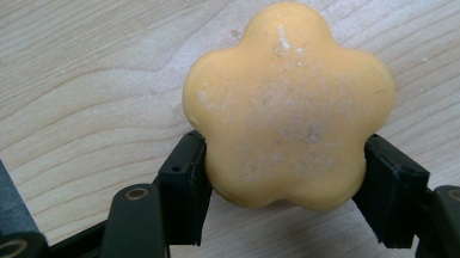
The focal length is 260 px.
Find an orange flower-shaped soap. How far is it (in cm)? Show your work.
Pixel: (289, 96)
Endpoints: (206, 55), (363, 176)
Size in pixels = sqrt((363 - 206)^2 + (176 - 55)^2) = 198 px
Actual size: about 6.1 cm
Depth = focal length * actual size / size in pixels = 260 * 6.1 / 198 = 8.0 cm
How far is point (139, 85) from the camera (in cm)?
11.4
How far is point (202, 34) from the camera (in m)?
0.11
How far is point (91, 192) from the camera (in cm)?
12.5
